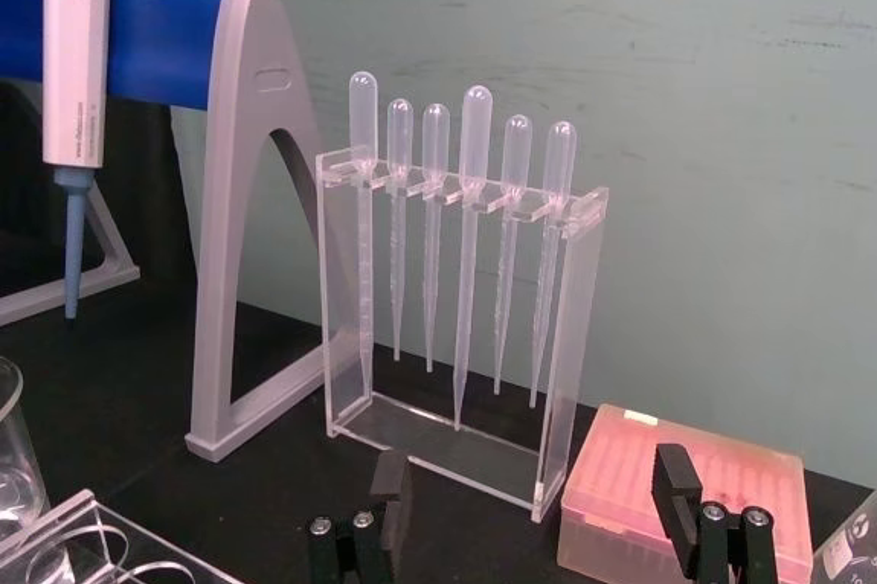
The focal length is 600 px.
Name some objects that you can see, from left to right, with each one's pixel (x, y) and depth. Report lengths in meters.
plastic transfer pipette: [363, 87]; 0.316 m
clear acrylic pipette rack: [377, 162]; 0.331 m
plastic transfer pipette: [400, 112]; 0.313 m
plastic transfer pipette: [436, 116]; 0.303 m
plastic transfer pipette: [478, 105]; 0.293 m
plastic transfer pipette: [514, 173]; 0.304 m
plastic transfer pipette: [562, 137]; 0.280 m

